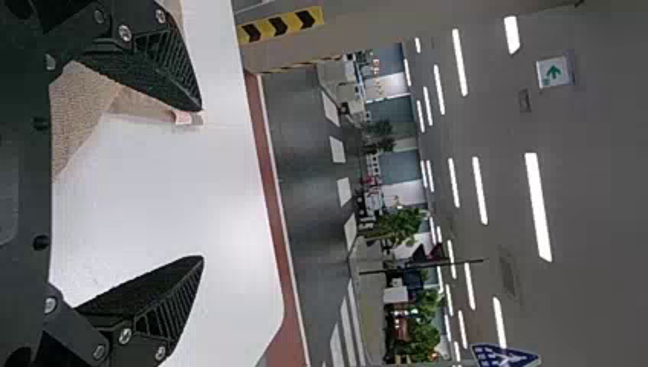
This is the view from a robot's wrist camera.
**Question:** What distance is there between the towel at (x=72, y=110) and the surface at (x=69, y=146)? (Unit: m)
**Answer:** My estimate is 0.03 metres.

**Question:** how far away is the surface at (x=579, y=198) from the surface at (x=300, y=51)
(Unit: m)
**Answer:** Approximately 2.79 metres.

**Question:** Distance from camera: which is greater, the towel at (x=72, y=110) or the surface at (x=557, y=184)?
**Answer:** The surface at (x=557, y=184) is the more distant one.

